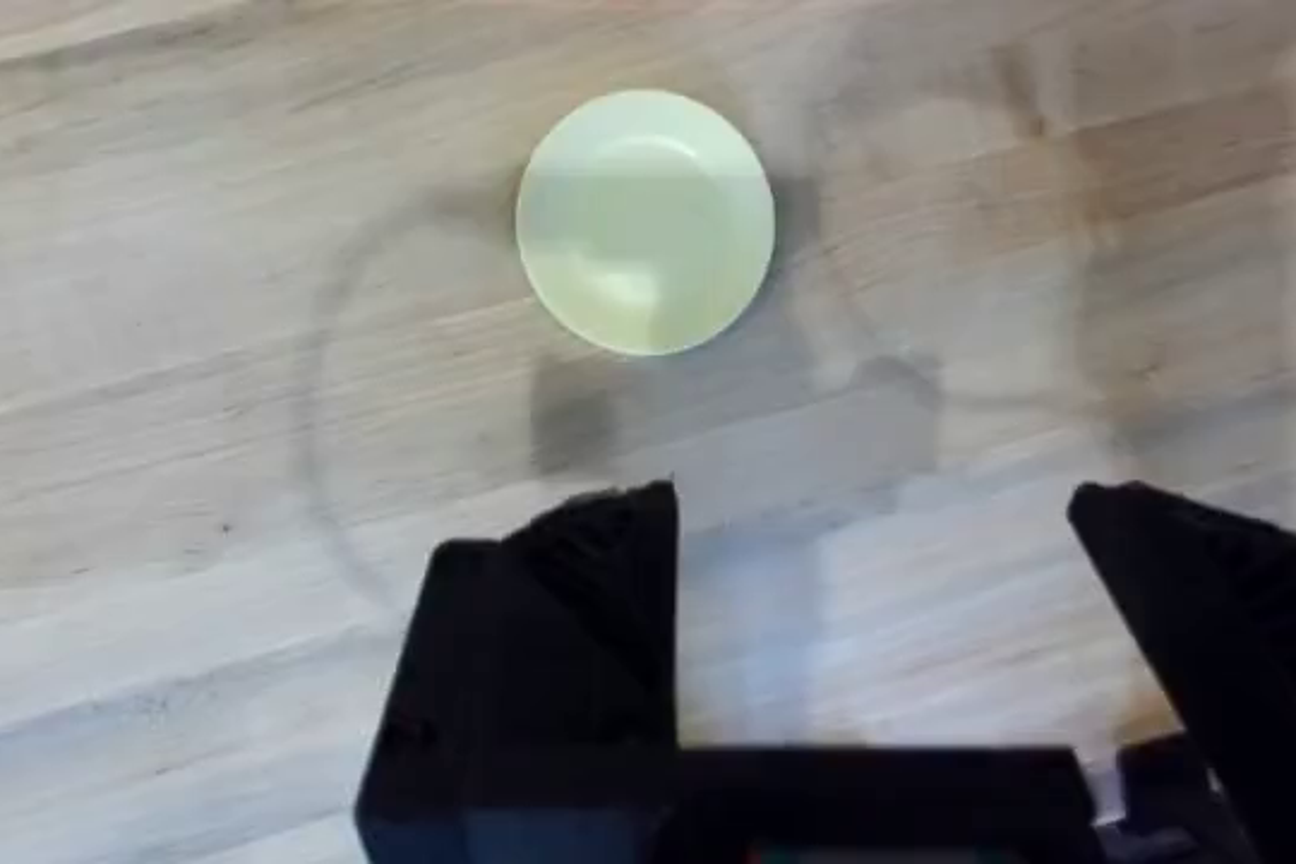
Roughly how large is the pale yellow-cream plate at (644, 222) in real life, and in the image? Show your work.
True span ≈ 11.6 cm
Edges: (644, 90), (644, 356)
Span in the image = 356 - 90 = 266 px
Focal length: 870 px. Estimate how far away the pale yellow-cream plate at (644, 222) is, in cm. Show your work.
Distance from the camera = focal length × true span / span in the image = 870 × 11.6 / 266 = 37.9 cm
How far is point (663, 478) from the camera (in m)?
0.419
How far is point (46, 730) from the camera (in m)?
0.412
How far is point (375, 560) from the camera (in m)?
0.413
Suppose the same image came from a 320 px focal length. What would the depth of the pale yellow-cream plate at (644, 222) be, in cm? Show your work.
Distance from the camera = focal length × true span / span in the image = 320 × 11.6 / 266 = 14.0 cm
